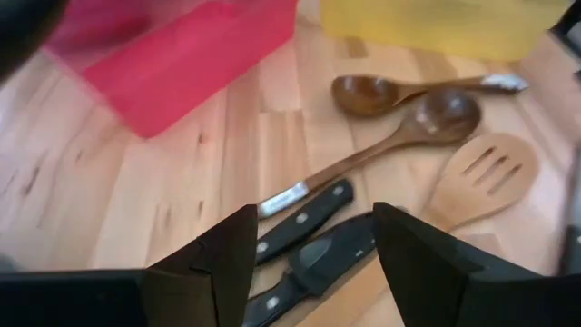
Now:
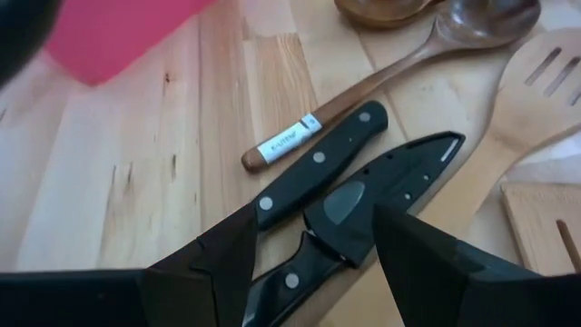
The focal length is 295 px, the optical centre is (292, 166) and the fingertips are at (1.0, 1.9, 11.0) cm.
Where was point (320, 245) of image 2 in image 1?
[294, 280]
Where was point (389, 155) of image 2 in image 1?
[352, 220]
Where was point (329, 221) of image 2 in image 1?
[303, 264]
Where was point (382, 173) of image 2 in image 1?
[344, 233]
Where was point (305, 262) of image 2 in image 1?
[282, 291]
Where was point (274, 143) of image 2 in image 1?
[272, 202]
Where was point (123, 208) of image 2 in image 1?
[163, 238]
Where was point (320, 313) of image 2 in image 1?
out of view
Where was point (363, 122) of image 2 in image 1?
[335, 195]
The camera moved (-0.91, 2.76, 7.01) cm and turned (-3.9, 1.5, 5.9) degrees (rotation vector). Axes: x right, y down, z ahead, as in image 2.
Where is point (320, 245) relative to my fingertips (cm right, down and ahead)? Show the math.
Match in image 1: (294, 280)
Lens distortion: small
With the camera's turn undone = (294, 280) rotated by (3.9, -1.5, -5.9) degrees = (297, 257)
Disparity in x = 297 − 320 = -23 px
Pixels from centre = 297 − 292 = 5 px
Depth = (focal length × move right − pixels from centre × move ahead) ÷ disparity = (295 × (-0.91) − 5 × 7.01) ÷ (-23) = (-268.45 − 35.05) ÷ (-23) = -303.5 ÷ (-23) = 13.2 cm
Right of the camera = (x − centre x) × depth ÷ focal length = (320 − 292) × 13.2 ÷ 295 = 1.3 cm
Down from the camera = (y − centre y) × depth ÷ focal length = (245 − 166) × 13.2 ÷ 295 = 3.5 cm
Offset = (right, down, depth) − fingertips = (1.3, 3.5, 13.2) − (1.0, 1.9, 11.0) = (0.3, 1.6, 2.2) cm
Is that point where the fingertips would close? no
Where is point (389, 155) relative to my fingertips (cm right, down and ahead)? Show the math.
Match in image 1: (352, 220)
Lens distortion: small
With the camera's turn undone = (352, 220) rotated by (3.9, -1.5, -5.9) degrees = (348, 193)
Disparity in x = 348 − 389 = -41 px
Pixels from centre = 348 − 292 = 56 px
Depth = (focal length × move right − pixels from centre × move ahead) ÷ disparity = (295 × (-0.91) − 56 × 7.01) ÷ (-41) = (-268.45 − 392.56) ÷ (-41) = -661.01 ÷ (-41) = 16.1 cm
Right of the camera = (x − centre x) × depth ÷ focal length = (389 − 292) × 16.1 ÷ 295 = 5.3 cm
Down from the camera = (y − centre y) × depth ÷ focal length = (155 − 166) × 16.1 ÷ 295 = -0.6 cm
Offset = (right, down, depth) − fingertips = (5.3, -0.6, 16.1) − (1.0, 1.9, 11.0) = (4.3, -2.5, 5.1) cm
Is that point where the fingertips would close? no
